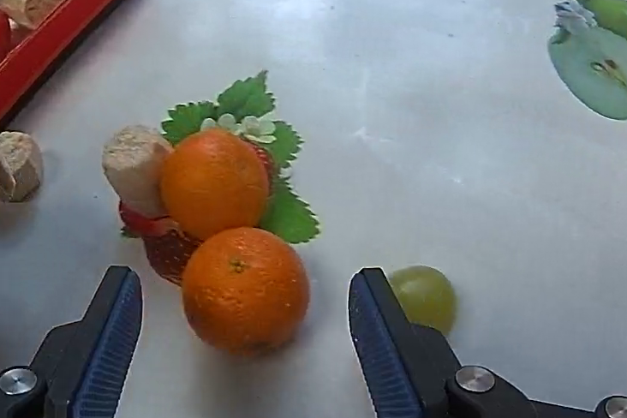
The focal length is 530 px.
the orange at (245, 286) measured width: 1.3 inches
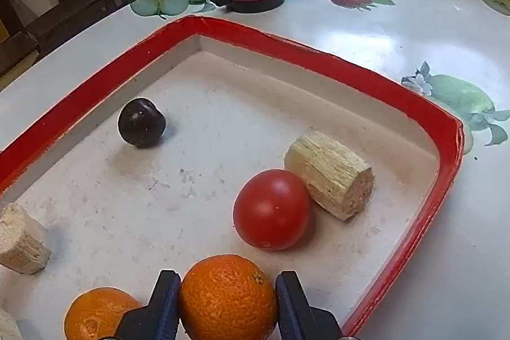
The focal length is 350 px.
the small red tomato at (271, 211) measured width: 1.2 inches
